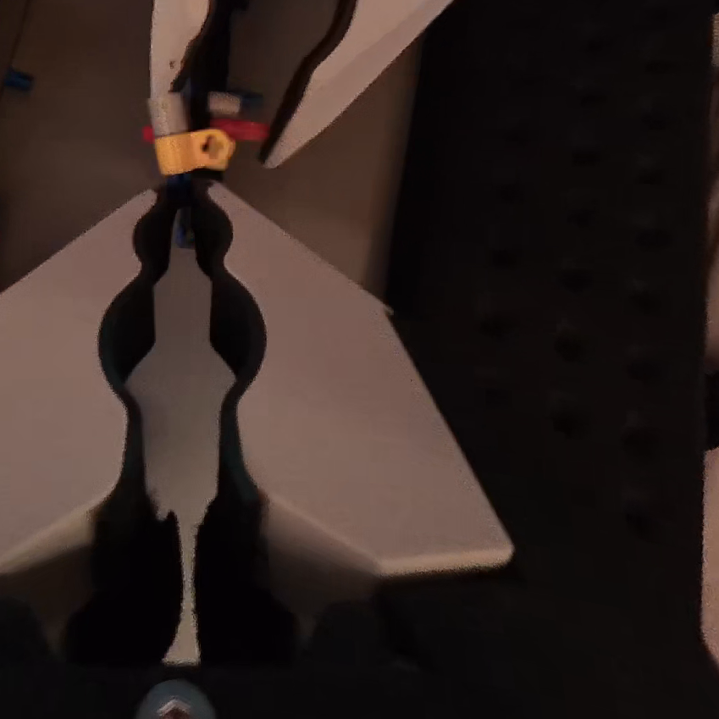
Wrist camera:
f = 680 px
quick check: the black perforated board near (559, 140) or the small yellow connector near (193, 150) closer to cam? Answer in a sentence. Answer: That's the small yellow connector.
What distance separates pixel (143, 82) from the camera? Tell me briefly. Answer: About 0.195 metres.
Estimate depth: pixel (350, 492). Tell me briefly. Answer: Maybe 0.076 metres.
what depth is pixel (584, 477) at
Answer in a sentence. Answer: The depth is 0.221 metres.
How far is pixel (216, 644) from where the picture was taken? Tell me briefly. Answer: 0.190 metres from the camera.
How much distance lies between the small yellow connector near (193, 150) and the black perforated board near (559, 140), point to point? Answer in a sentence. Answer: I'd say 0.145 metres.
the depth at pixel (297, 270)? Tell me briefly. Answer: Approximately 0.104 metres.
